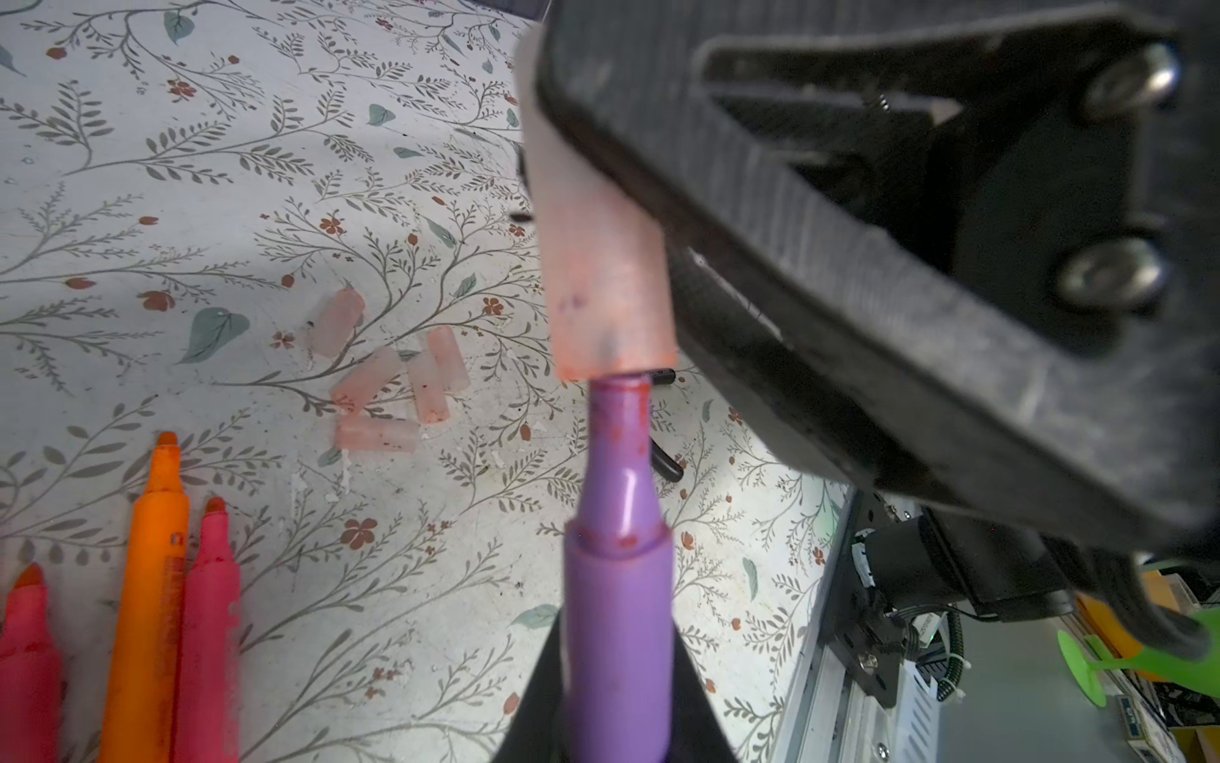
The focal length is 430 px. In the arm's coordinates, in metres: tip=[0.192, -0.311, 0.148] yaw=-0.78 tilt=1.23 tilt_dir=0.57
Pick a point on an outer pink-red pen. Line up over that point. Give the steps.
Outer pink-red pen: at (210, 695)
Where the gripper would land: (449, 690)
Offset right in the image ~ -0.079 m
Offset up in the image ~ -0.006 m
Image right, in the arm's axes = (cos(yaw), sin(yaw)) = (cos(-0.78), sin(-0.78)) = (0.711, -0.703)
Image up, in the arm's axes = (-sin(yaw), cos(yaw)) = (0.703, 0.711)
Move = offset right * image right + offset up * image up = -0.079 * (0.711, -0.703) + (-0.006) * (0.703, 0.711) = (-0.060, 0.051) m
New position = tip + move = (0.192, -0.311) + (-0.060, 0.051) = (0.132, -0.260) m
Length of the move = sqrt((-0.060)**2 + 0.051**2) = 0.079 m
Lined up to begin with (within 0.02 m)? 0.079 >= 0.02, so no
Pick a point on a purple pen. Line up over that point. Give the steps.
Purple pen: at (633, 650)
Where the gripper would land: (449, 690)
Offset right in the image ~ -0.025 m, after correcting for the viewing angle (in raw pixels, the point is right of the landing spot)
Offset up in the image ~ -0.013 m, after correcting for the viewing angle (in raw pixels, the point is above the landing spot)
Image right, in the arm's axes = (cos(yaw), sin(yaw)) = (cos(-0.78), sin(-0.78)) = (0.711, -0.703)
Image up, in the arm's axes = (-sin(yaw), cos(yaw)) = (0.703, 0.711)
Move = offset right * image right + offset up * image up = -0.025 * (0.711, -0.703) + (-0.013) * (0.703, 0.711) = (-0.027, 0.008) m
New position = tip + move = (0.192, -0.311) + (-0.027, 0.008) = (0.165, -0.303) m
Length of the move = sqrt((-0.027)**2 + 0.008**2) = 0.028 m
Lined up to begin with (within 0.02 m)? 0.028 >= 0.02, so no
